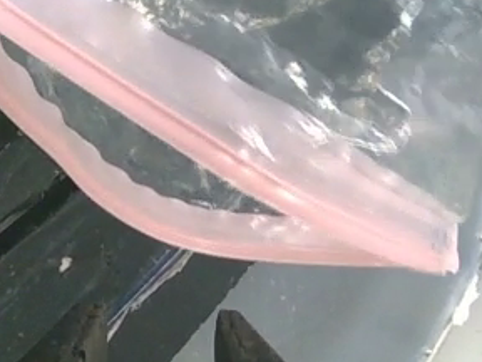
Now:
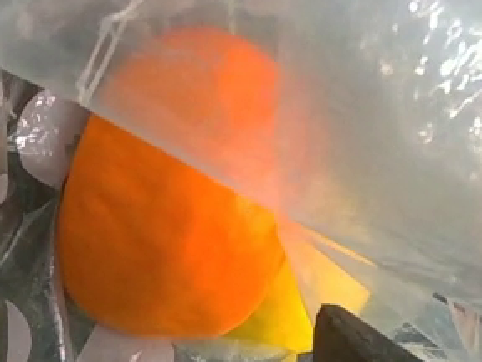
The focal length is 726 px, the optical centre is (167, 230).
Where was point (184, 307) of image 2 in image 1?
out of view
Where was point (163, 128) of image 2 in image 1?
out of view
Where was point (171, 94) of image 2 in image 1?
out of view
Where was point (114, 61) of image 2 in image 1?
out of view
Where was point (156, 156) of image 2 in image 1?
out of view
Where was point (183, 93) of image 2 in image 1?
out of view
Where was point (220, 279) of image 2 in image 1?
out of view
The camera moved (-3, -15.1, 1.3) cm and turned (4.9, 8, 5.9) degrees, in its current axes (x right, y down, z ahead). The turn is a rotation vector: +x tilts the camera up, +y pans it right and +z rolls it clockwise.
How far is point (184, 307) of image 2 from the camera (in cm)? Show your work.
Same point in image 1: out of view, so can't triangulate
Depth ≈ 17.6 cm
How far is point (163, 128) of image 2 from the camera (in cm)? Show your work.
Same point in image 1: out of view, so can't triangulate
Depth ≈ 17.2 cm
